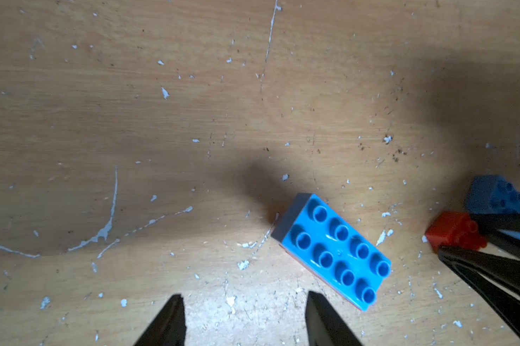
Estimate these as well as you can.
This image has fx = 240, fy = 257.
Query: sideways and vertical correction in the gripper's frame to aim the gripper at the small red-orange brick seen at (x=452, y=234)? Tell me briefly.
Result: Go 17.8 centimetres right and 4.7 centimetres down.
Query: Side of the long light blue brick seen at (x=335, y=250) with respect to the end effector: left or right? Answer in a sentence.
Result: In the photo, the long light blue brick seen at (x=335, y=250) is found to the right of the gripper.
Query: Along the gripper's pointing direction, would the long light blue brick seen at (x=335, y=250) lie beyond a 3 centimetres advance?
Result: Yes.
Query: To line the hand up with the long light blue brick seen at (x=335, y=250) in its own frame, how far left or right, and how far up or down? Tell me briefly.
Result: Shift 6.0 centimetres right and 2.3 centimetres down.
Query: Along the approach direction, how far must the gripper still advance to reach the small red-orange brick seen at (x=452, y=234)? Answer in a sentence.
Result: Depth-wise, along the approach, the small red-orange brick seen at (x=452, y=234) lies in front of the fingers by 9.3 centimetres.
